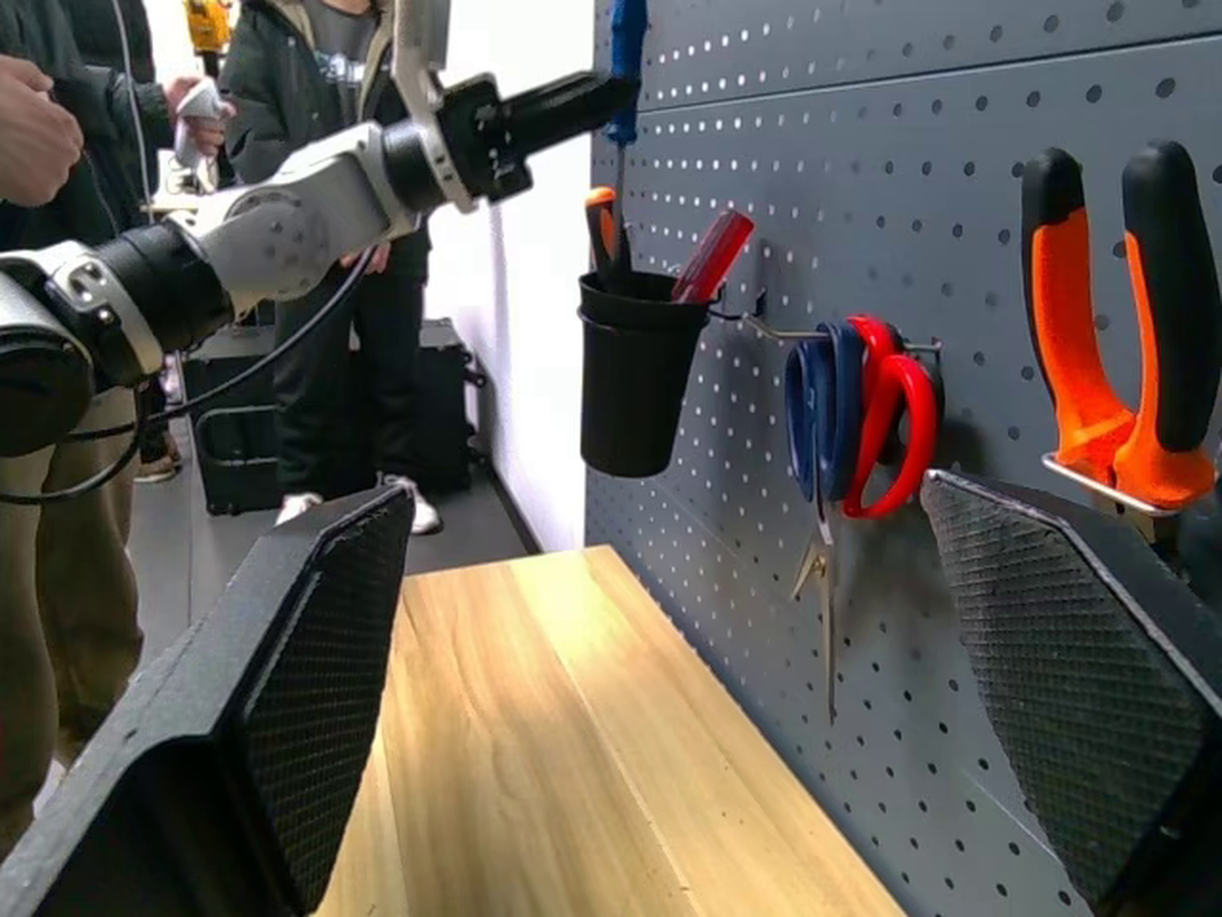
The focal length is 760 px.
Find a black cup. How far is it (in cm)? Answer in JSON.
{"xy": [642, 402], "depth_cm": 44.3}
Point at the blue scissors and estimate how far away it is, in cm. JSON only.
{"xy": [825, 381], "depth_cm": 32.6}
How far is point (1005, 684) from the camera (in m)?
0.086
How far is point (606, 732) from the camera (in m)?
0.500
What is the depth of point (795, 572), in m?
0.465
